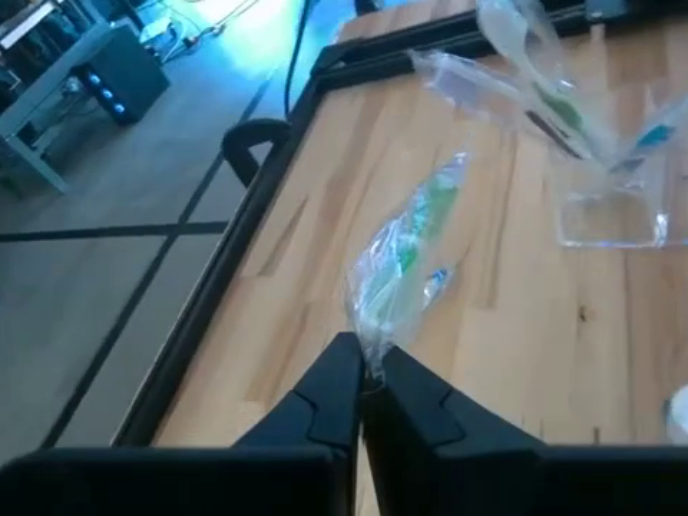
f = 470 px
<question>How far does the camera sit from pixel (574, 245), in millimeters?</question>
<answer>approximately 326mm</answer>
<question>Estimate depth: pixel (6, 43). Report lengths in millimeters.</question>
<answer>approximately 2712mm</answer>
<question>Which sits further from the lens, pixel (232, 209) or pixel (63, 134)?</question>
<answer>pixel (63, 134)</answer>
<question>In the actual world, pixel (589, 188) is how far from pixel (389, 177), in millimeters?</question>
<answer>approximately 172mm</answer>
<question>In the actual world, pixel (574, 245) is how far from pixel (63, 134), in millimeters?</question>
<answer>approximately 4313mm</answer>
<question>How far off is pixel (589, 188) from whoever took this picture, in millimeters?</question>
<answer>approximately 350mm</answer>
